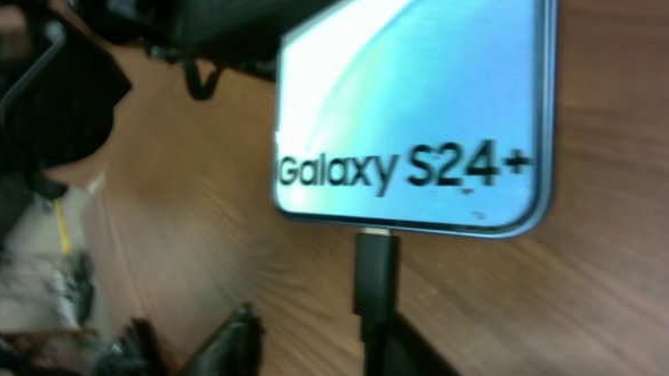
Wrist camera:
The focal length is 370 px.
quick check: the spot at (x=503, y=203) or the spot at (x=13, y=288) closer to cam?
The spot at (x=503, y=203) is in front.
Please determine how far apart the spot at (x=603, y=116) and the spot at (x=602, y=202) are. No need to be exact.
Best guess: 0.07 metres.
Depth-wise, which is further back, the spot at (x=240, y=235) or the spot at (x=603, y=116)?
The farther one is the spot at (x=240, y=235).
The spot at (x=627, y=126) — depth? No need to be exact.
0.29 metres.
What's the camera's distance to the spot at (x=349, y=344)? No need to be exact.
Estimated at 0.33 metres.
